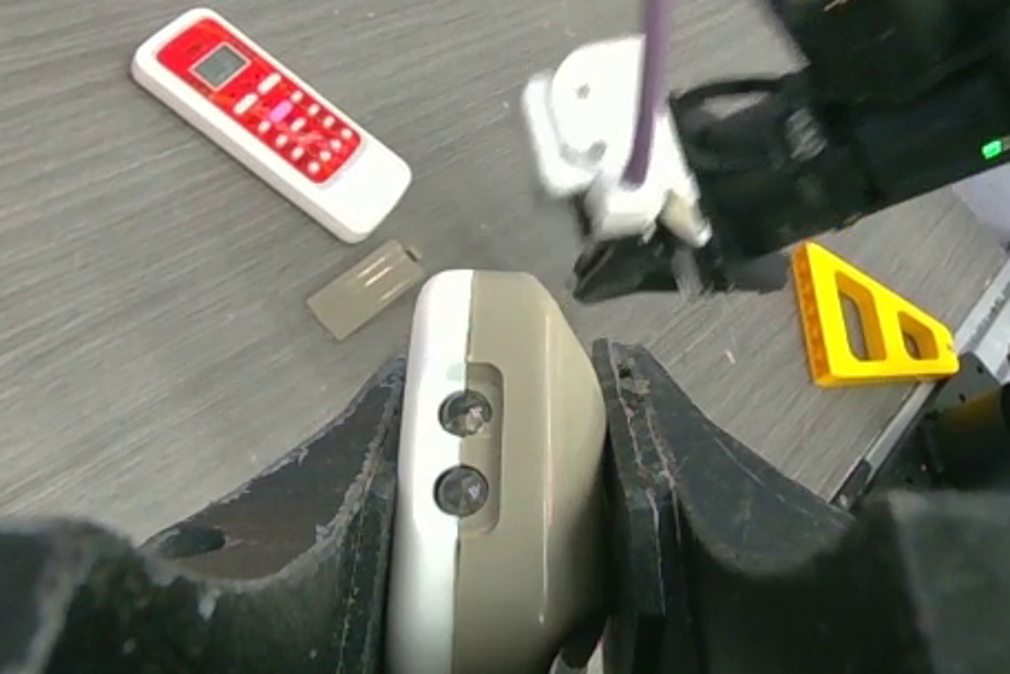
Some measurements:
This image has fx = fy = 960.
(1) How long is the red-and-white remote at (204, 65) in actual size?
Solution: 0.134 meters
